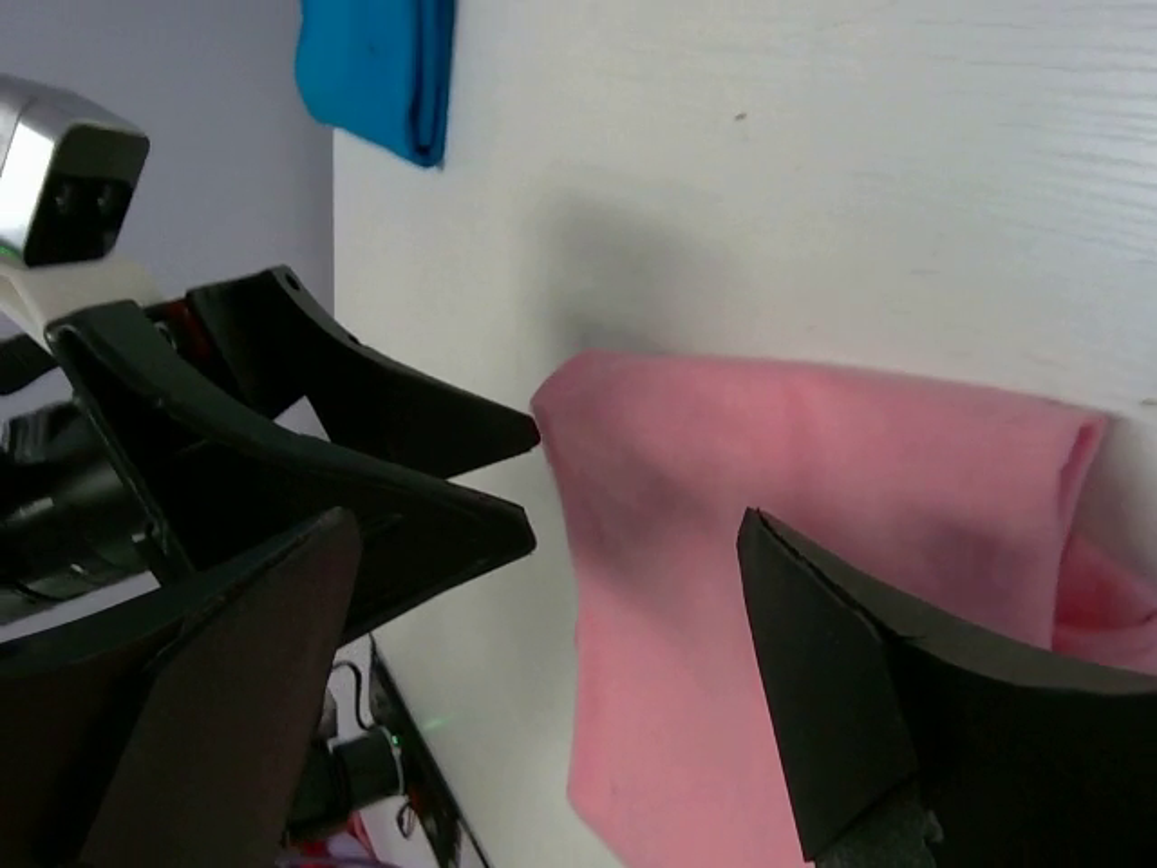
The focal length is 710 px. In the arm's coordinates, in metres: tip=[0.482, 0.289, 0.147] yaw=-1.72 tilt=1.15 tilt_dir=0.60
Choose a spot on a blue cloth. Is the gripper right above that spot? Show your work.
Blue cloth: at (371, 55)
Where the gripper would land: (841, 476)
Gap right in the picture ≈ -0.344 m
Gap up in the picture ≈ 0.212 m
Picture right, in the arm's axes = (cos(yaw), sin(yaw)) = (cos(-1.72), sin(-1.72)) = (-0.149, -0.989)
Picture up, in the arm's axes = (-sin(yaw), cos(yaw)) = (0.989, -0.149)
Move = gap right · picture right + gap up · picture up = -0.344 · (-0.149, -0.989) + 0.212 · (0.989, -0.149) = (0.261, 0.309) m
New position = tip + move = (0.482, 0.289) + (0.261, 0.309) = (0.743, 0.598) m
Length of the move = √(0.261² + 0.309²) = 0.404 m
Lined up (within 0.02 m)? 0.404 ≥ 0.02, so no
